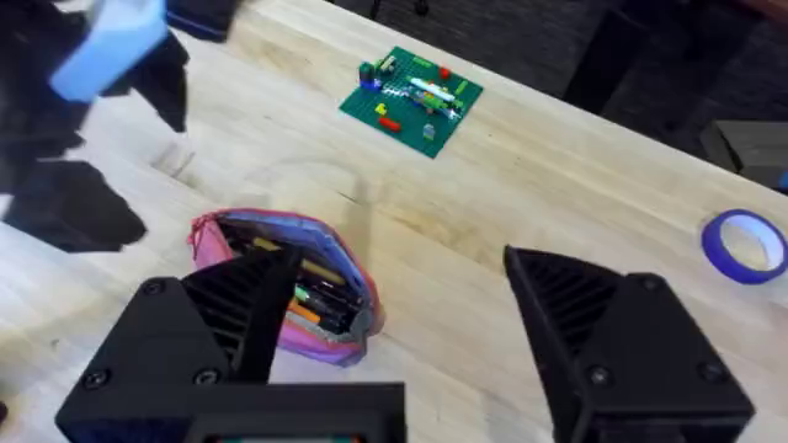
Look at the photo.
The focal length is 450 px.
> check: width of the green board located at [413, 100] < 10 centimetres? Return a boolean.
false
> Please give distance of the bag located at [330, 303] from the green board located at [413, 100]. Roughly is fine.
approx. 34 centimetres
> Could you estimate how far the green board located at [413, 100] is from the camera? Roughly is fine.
approx. 67 centimetres
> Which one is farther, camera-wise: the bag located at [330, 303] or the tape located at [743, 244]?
the tape
